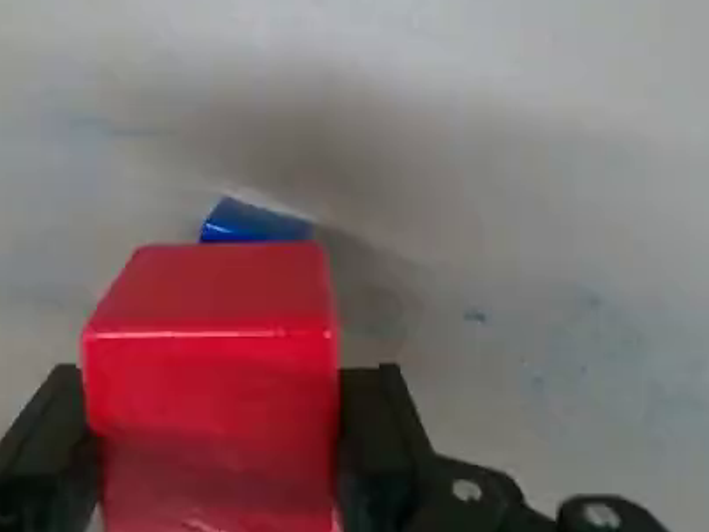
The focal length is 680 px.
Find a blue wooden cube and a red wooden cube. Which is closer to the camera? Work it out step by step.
Blue wooden cube: pixel (246, 221), depth ≈ 21.3 cm
Red wooden cube: pixel (212, 379), depth ≈ 11.7 cm
Compare the depths: 11.7 < 21.3
Closer: red wooden cube
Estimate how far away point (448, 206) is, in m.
0.226
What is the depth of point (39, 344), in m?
0.245
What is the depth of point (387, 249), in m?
0.230
